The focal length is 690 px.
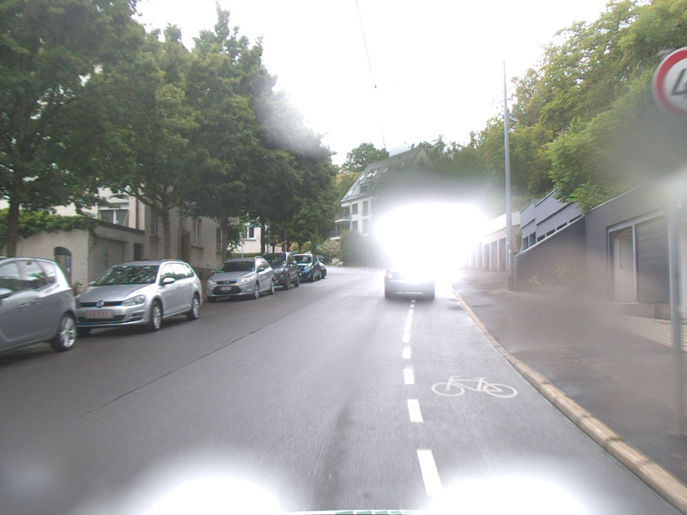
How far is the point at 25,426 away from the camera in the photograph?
20.5 feet

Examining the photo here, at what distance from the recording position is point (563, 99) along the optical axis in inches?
1355

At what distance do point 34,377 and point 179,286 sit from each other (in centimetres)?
707

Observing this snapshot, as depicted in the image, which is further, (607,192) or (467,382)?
(607,192)

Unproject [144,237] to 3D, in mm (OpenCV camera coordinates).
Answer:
(-8908, -853, 31112)

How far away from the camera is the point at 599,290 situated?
25.0 metres

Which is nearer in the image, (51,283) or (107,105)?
(51,283)

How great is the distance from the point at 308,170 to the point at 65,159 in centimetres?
2042

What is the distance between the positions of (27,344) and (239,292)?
45.7ft

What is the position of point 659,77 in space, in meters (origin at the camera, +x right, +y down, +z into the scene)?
(2.59, -1.40, 5.64)

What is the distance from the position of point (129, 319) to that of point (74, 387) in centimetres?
611

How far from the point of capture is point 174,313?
15.8 meters

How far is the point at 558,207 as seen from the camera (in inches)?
1316

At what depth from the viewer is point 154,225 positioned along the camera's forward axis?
3297 cm

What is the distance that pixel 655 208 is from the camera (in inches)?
754

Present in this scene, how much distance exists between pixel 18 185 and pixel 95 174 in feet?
11.7

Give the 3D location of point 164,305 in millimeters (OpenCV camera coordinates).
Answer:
(-3903, 1006, 15205)

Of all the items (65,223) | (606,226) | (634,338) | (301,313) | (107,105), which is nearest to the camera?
(634,338)

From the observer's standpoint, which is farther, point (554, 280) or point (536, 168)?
point (536, 168)

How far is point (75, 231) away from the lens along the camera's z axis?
85.8ft

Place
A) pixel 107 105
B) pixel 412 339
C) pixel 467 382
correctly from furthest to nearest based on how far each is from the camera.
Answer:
pixel 107 105 → pixel 412 339 → pixel 467 382

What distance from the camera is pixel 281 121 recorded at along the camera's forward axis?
31.9m

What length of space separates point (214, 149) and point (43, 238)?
23.4 ft
